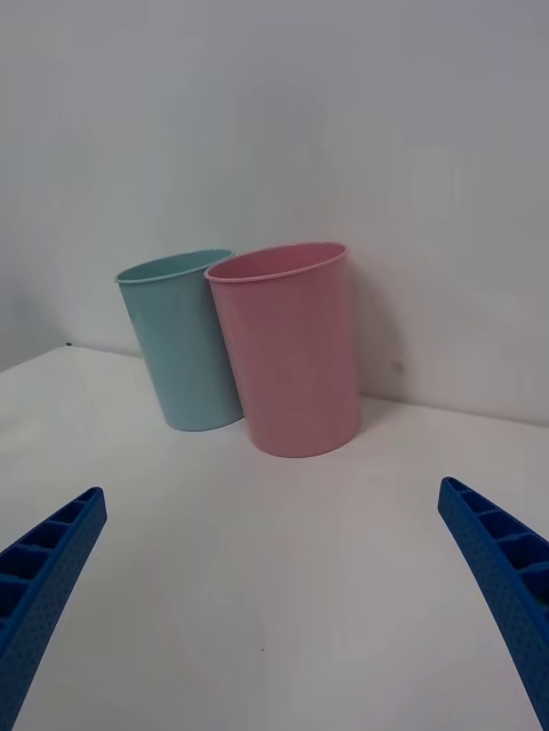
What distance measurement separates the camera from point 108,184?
780 mm

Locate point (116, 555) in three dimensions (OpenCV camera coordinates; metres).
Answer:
(-0.149, 0.182, 0.435)

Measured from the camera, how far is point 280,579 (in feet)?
1.241

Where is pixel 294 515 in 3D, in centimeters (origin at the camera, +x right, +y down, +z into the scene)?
(2.4, 14.5, 44.4)

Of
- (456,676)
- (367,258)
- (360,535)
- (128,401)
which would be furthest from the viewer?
(128,401)

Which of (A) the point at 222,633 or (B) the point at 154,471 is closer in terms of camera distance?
(A) the point at 222,633

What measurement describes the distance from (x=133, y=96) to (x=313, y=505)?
635mm

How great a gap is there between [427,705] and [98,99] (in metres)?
0.855

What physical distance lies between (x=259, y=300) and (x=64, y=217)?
2.136 ft

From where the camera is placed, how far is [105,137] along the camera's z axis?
0.734 metres

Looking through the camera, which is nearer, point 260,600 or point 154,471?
point 260,600

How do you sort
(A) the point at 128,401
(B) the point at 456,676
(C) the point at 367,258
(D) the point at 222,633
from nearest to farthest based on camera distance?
(B) the point at 456,676
(D) the point at 222,633
(C) the point at 367,258
(A) the point at 128,401

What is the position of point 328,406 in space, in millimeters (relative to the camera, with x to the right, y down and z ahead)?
(66, 42, 507)

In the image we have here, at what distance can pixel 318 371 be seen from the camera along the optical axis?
0.486 meters

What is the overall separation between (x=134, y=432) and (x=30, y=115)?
643mm

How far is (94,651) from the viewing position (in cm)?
34.6

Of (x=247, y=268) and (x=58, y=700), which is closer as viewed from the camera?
(x=58, y=700)

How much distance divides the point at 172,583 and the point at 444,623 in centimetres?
22.4

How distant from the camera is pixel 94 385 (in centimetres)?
84.3

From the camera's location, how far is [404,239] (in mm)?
514

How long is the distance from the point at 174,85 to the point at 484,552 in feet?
2.265

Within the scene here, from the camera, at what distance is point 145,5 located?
58.4 centimetres

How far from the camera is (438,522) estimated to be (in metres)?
0.404
